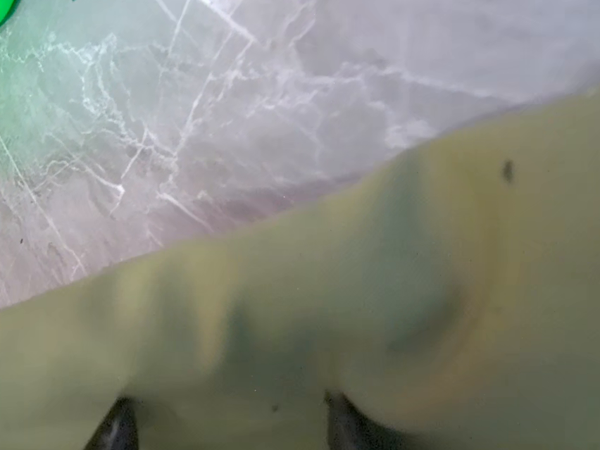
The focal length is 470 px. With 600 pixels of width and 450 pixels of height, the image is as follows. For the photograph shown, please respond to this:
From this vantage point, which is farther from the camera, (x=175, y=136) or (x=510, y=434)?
(x=175, y=136)

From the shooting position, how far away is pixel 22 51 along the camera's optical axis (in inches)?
8.12

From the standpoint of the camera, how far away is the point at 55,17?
18.6 centimetres

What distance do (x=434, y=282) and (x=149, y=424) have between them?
70 millimetres

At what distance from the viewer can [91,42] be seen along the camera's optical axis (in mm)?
168

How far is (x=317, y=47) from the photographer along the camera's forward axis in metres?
0.110

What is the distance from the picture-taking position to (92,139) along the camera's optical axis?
0.168m

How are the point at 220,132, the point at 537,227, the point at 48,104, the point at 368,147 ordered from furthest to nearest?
the point at 48,104 → the point at 220,132 → the point at 368,147 → the point at 537,227

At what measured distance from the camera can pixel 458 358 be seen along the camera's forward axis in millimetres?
90

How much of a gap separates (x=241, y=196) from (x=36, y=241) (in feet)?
0.397

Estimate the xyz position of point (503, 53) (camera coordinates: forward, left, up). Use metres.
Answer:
(0.088, -0.036, 0.029)

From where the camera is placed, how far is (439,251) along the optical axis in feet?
0.297

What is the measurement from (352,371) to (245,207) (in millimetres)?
46

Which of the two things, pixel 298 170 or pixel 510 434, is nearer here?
pixel 510 434

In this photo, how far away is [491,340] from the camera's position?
8.7 centimetres

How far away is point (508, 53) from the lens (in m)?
0.088

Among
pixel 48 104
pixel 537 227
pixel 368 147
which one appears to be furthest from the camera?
pixel 48 104

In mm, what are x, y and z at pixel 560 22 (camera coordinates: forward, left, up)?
(83, -43, 32)

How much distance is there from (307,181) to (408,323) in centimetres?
3.7

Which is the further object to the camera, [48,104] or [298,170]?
[48,104]

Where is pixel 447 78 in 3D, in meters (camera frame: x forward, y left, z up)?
(0.094, -0.028, 0.027)

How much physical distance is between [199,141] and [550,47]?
8.7 centimetres

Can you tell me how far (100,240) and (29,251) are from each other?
5.8cm
